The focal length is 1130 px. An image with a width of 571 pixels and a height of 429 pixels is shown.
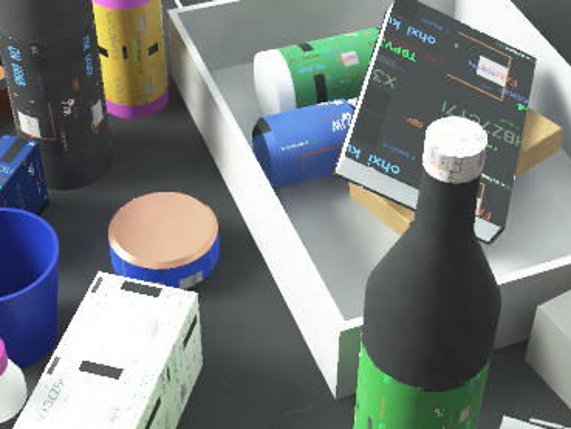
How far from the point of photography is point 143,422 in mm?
705

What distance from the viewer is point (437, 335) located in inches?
23.59

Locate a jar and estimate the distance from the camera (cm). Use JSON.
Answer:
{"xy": [302, 141], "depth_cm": 92.3}

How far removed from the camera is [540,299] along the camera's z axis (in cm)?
81.7

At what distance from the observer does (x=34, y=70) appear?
87.4cm

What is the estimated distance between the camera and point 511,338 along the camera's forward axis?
32.98 inches

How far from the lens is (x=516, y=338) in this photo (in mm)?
840

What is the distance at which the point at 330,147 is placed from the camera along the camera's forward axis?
930 mm

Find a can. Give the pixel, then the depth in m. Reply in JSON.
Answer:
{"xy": [164, 240], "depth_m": 0.870}
